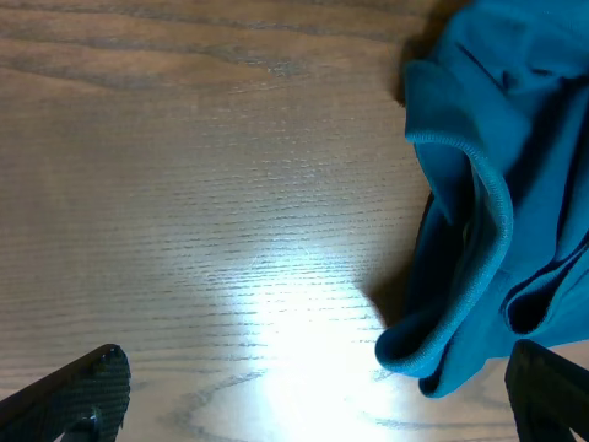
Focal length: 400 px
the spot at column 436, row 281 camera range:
25 cm
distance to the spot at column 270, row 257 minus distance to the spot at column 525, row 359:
17 cm
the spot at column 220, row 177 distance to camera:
23 cm
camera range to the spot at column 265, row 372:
27 cm
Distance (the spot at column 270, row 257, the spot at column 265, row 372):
8 cm
